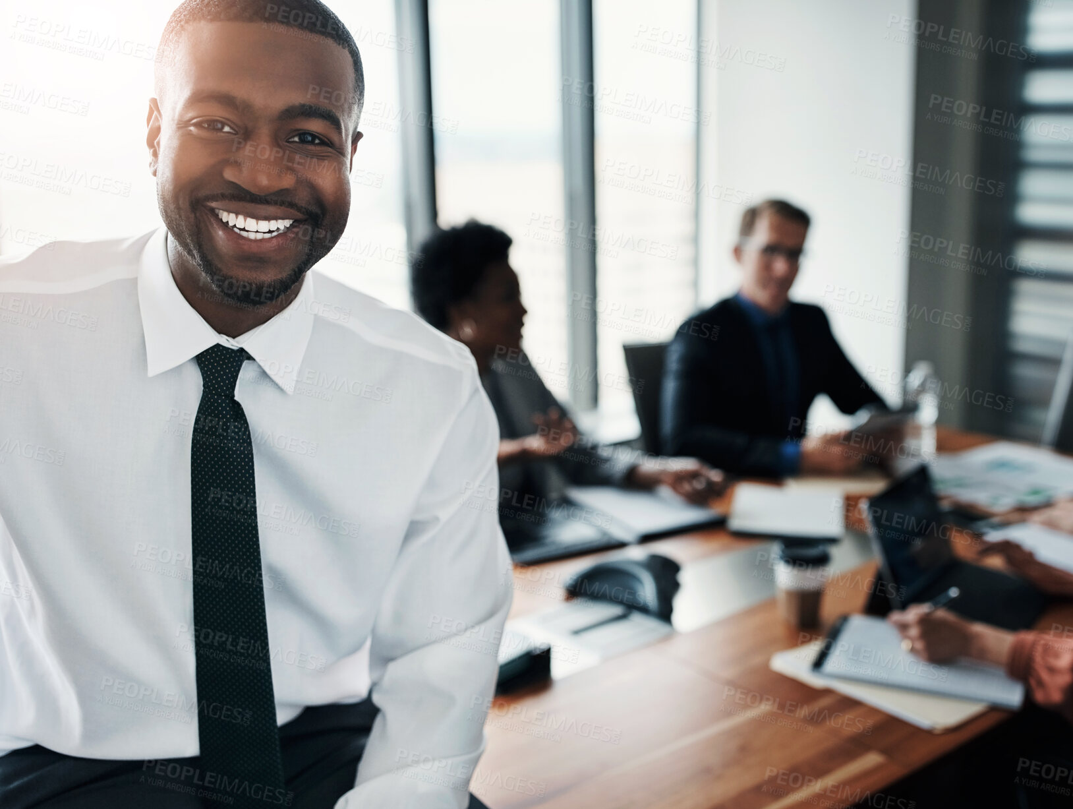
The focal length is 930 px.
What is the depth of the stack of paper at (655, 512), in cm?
209.4
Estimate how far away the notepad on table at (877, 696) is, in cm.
134.5
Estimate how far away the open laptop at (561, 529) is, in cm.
195.0
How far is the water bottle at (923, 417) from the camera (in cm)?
268.0
